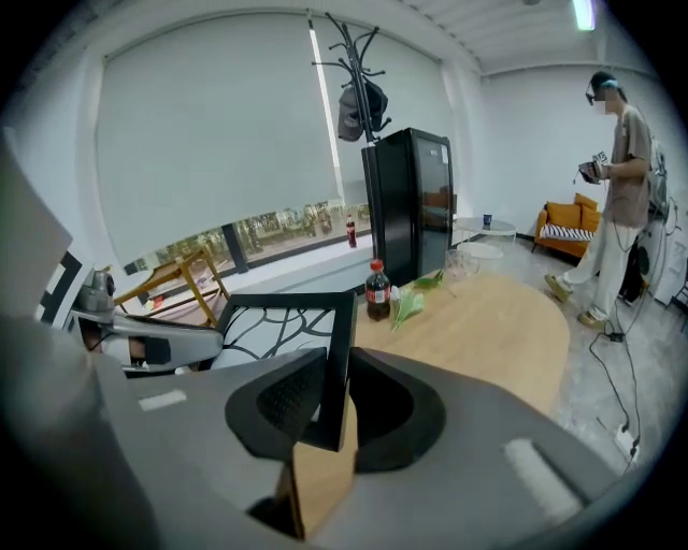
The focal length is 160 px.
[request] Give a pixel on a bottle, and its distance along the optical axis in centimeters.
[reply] (378, 290), 36 cm
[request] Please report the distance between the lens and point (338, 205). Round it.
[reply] 120 cm
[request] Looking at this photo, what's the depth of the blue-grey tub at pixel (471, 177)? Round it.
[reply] blue-grey tub not found
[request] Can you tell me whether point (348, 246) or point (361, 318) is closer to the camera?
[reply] point (361, 318)
